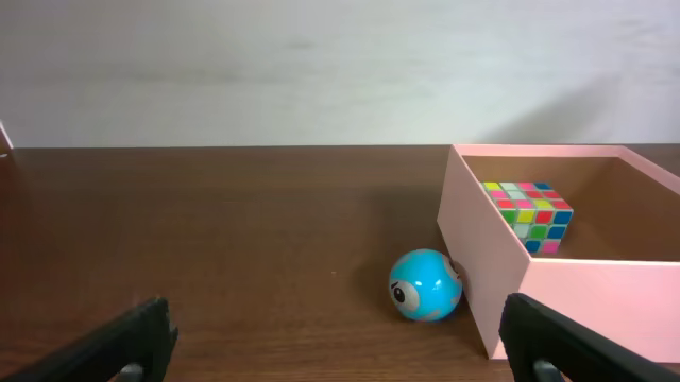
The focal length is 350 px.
1. To shift a zoomed-in viewing window from the multicoloured puzzle cube at column 537, row 212 over to the blue ball, would the window move right or left?
Left
2. A hand sweeping in sideways from the left side of the frame would come level with which one first, the multicoloured puzzle cube at column 537, row 212 or the blue ball?
The blue ball
